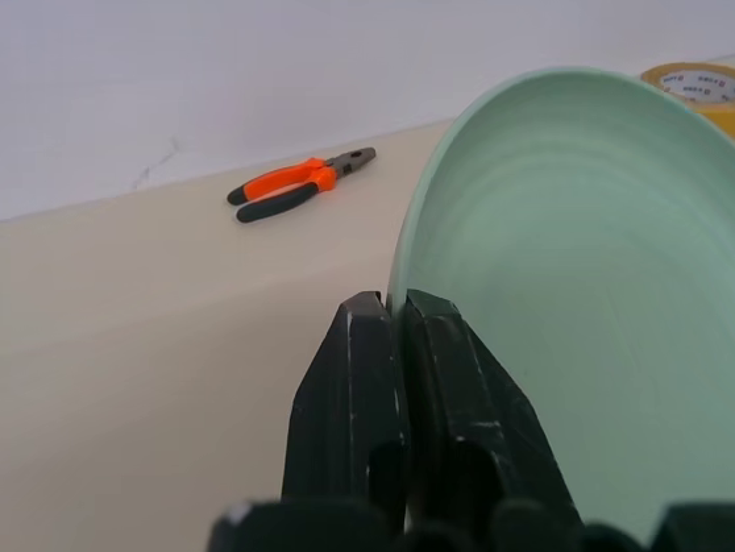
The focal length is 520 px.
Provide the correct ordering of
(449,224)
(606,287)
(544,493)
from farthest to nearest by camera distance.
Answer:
(606,287), (449,224), (544,493)

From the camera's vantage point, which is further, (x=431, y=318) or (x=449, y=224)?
(x=449, y=224)

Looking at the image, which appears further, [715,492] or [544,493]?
[715,492]

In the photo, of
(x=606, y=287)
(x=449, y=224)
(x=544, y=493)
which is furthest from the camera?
(x=606, y=287)

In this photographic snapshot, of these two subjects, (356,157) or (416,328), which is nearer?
(416,328)

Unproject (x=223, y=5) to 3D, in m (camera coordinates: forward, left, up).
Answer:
(0.425, 0.121, 0.228)

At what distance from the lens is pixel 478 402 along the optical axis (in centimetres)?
6.8

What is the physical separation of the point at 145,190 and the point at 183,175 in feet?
0.130

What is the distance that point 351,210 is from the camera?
45.4cm

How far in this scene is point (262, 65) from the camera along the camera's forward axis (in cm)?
46.6

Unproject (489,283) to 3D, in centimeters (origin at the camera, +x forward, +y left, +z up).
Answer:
(13.6, -3.2, -0.2)

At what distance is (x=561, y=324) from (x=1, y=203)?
51.5cm

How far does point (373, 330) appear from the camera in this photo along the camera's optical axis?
78 millimetres

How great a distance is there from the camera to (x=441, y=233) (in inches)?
5.14

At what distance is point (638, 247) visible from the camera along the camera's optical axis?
0.561 ft

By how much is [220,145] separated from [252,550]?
49.7 cm

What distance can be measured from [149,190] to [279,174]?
0.138 m

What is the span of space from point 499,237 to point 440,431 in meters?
0.088

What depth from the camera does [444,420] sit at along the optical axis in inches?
2.57

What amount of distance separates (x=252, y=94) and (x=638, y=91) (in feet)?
1.267

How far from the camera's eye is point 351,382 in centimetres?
6.8

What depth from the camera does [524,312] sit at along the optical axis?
0.458 ft

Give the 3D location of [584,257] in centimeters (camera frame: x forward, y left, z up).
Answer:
(15.8, -6.5, 0.6)
